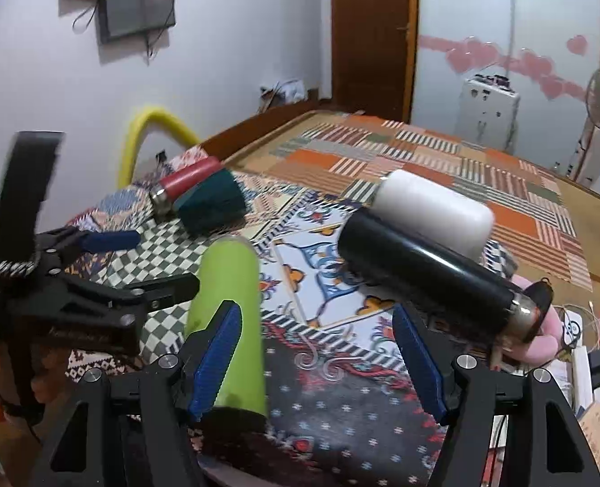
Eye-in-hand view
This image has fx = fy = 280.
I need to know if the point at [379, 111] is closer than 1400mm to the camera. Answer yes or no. No
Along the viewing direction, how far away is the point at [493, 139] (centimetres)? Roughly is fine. 132cm
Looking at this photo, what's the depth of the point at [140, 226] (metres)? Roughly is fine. 0.36m
